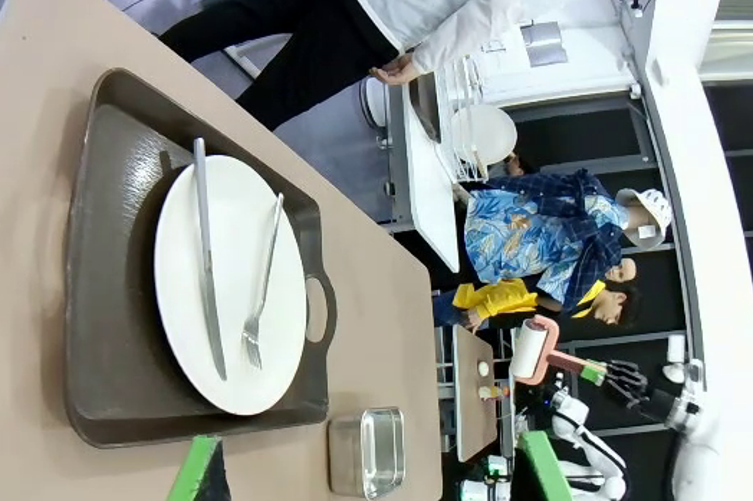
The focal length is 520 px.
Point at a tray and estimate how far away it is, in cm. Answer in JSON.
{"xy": [130, 395], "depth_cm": 37.4}
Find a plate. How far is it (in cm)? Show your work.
Pixel: (242, 200)
Edges: (220, 157), (240, 413)
Size in the image = √((240 − 220)² + (413 − 157)²) = 257 px
Physical size ≈ 24.7 cm
Distance = focal length × physical size / size in the image = 520 × 24.7 / 257 = 50.0 cm
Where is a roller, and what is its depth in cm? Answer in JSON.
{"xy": [535, 355], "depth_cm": 87.9}
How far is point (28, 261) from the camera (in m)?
0.297
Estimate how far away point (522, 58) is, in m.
4.644
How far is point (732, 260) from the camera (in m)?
3.666
